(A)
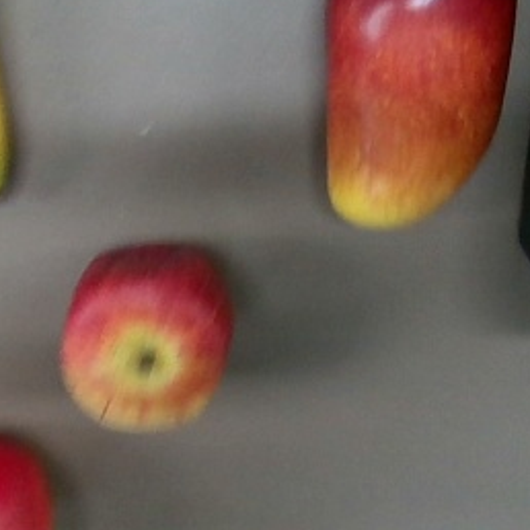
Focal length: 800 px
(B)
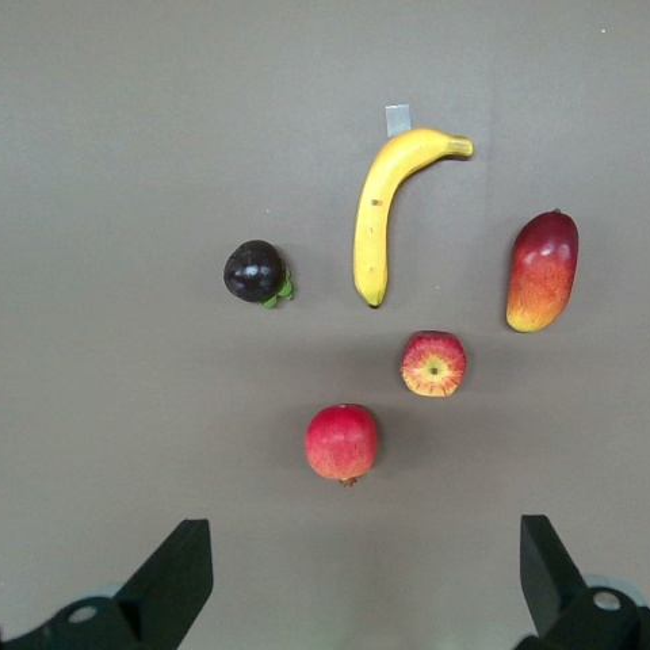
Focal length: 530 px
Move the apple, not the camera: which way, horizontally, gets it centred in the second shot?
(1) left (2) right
1
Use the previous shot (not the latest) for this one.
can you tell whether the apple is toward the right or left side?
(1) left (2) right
1
